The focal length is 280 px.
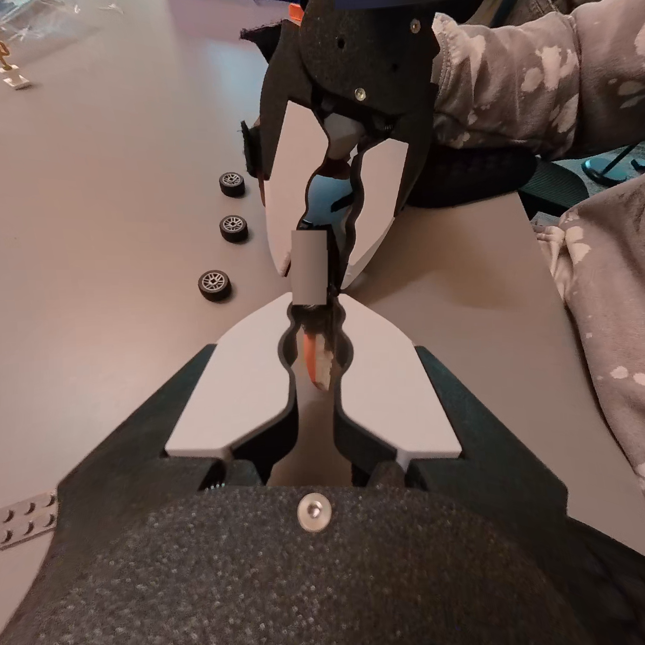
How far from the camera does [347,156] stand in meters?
0.21

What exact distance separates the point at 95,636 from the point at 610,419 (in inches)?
10.14

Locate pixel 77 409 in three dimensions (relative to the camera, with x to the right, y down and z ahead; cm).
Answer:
(-13.5, 4.7, 15.4)

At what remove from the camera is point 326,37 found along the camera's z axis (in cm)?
13.6

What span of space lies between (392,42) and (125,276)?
0.697ft

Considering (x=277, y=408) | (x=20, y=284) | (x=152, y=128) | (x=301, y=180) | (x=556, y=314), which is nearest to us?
(x=277, y=408)

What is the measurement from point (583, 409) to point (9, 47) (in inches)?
25.52

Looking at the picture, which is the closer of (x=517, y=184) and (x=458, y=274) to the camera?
(x=458, y=274)

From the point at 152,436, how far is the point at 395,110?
184mm

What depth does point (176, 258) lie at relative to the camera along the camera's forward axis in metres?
0.21

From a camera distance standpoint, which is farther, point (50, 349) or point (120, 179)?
point (120, 179)

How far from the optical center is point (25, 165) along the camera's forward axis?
0.757 feet

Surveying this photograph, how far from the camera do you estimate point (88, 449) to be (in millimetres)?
147

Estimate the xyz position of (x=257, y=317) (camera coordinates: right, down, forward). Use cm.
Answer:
(-2.5, -0.2, 10.6)

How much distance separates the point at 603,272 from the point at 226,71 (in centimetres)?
44.3

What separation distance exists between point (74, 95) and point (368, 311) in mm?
394

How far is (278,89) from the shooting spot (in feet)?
0.46

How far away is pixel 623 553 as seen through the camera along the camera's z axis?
5.56 inches

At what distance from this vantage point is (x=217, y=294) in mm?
189

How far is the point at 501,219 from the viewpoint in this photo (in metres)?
0.27

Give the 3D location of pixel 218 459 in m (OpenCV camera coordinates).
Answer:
(-0.023, 0.030, 0.062)

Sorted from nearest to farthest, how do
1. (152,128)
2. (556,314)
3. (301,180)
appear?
1. (301,180)
2. (556,314)
3. (152,128)

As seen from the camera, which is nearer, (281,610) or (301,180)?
(281,610)
